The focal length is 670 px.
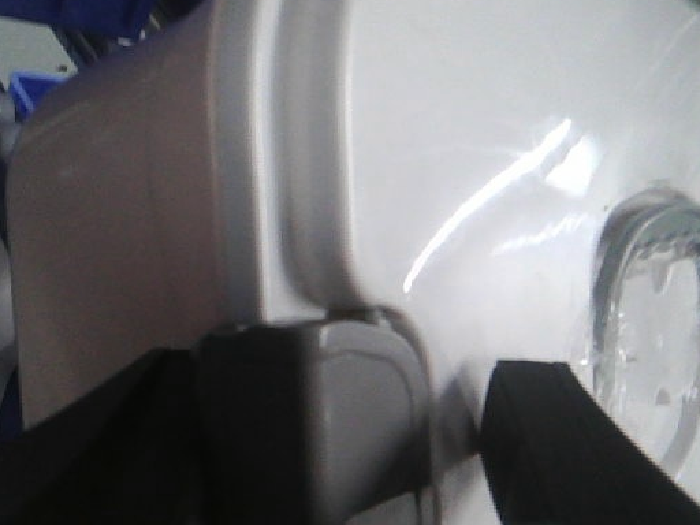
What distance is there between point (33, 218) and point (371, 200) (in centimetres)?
7.9

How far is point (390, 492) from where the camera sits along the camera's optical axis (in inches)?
4.06

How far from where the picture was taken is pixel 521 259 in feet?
0.428

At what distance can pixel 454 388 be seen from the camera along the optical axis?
0.115 m

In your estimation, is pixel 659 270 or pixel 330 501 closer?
pixel 330 501

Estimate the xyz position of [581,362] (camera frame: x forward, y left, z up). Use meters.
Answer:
(0.155, -0.053, -0.023)

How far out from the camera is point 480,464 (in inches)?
4.73

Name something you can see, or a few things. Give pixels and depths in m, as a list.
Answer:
- white bin (475,163): 0.118 m

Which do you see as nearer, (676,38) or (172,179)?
(172,179)

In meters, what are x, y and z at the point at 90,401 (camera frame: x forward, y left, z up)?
(0.090, 0.034, -0.018)

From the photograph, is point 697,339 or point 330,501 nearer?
point 330,501

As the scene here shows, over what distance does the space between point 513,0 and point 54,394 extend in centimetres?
12.2

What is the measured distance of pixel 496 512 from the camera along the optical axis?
10.5 cm

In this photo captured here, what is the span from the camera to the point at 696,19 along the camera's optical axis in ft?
0.641

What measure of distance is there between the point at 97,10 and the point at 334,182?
0.546 meters

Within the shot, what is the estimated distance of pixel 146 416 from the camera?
90 mm

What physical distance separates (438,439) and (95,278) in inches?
2.73

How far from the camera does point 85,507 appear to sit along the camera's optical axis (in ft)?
0.239
